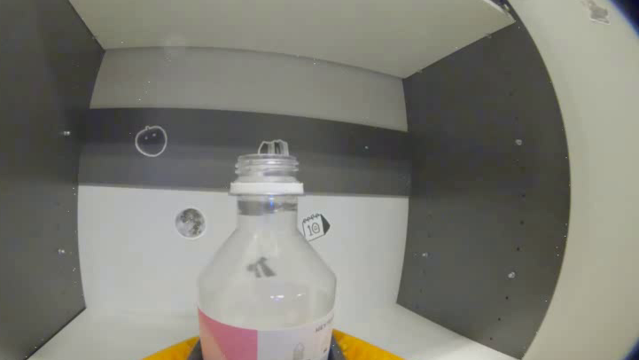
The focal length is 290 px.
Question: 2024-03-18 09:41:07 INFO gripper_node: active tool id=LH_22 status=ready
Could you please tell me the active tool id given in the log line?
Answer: LH_22

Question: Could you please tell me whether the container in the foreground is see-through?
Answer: Yes, it is see-through.

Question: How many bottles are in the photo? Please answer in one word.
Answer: One

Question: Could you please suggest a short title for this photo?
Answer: Clear Bottle at a Cabinet

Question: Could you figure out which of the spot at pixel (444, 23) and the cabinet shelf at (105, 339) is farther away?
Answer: From the camera's viewpoint, the farther of the spot at pixel (444, 23) and the cabinet shelf at (105, 339) is the spot at pixel (444, 23).

